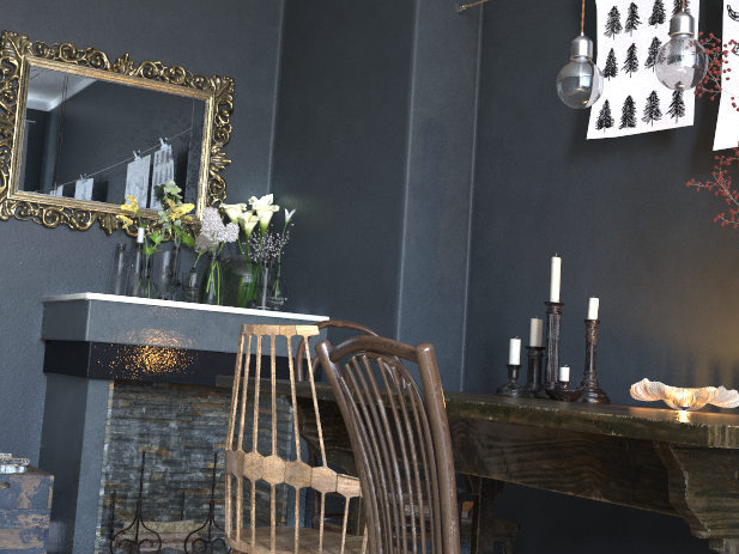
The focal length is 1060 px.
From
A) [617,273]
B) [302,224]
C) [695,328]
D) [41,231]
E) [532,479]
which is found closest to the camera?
[532,479]

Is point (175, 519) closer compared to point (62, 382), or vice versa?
point (62, 382)

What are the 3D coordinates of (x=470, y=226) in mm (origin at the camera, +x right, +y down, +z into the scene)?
(373, -189, 4009)

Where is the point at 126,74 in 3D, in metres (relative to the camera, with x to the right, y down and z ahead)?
(-1.03, -0.86, 4.42)

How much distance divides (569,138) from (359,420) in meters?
2.05

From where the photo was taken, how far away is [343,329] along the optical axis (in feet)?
13.6

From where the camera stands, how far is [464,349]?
397 centimetres

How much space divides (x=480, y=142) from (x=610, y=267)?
0.85 metres

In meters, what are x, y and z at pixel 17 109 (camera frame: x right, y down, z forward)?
(-1.42, -0.67, 4.16)

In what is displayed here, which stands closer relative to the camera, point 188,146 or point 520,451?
point 520,451

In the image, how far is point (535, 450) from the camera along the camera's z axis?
6.92ft

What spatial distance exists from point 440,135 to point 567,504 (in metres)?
1.39

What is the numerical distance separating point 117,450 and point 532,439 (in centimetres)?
261

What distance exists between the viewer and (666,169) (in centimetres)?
324

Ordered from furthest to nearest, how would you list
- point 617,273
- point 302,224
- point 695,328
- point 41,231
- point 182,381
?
point 302,224, point 41,231, point 182,381, point 617,273, point 695,328

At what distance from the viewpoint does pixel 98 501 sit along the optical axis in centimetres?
377

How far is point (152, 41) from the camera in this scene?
4.52 m

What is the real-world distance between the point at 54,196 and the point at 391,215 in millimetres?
1401

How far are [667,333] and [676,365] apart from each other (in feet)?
0.32

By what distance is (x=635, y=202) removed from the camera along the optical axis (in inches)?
131

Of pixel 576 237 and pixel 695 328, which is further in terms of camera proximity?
pixel 576 237

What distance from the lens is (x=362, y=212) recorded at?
4.10 metres

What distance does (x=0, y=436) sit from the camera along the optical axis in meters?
4.11
